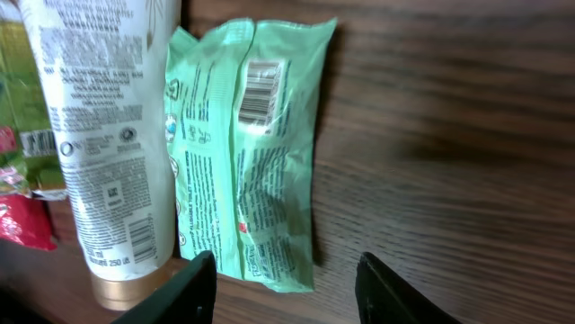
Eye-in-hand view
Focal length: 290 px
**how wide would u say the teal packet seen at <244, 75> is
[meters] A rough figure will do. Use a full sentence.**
For the teal packet seen at <244, 75>, the width is 0.07 meters.

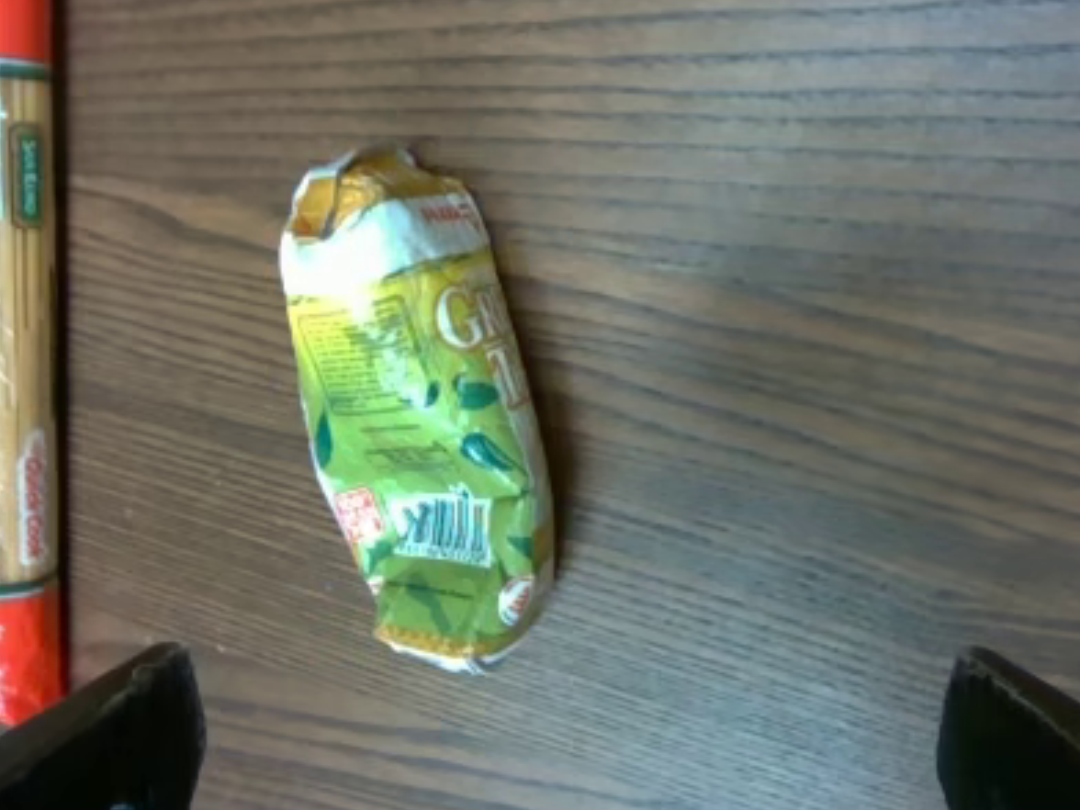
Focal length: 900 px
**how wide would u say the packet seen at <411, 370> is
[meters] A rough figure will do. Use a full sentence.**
For the packet seen at <411, 370>, the width is 0.06 meters.

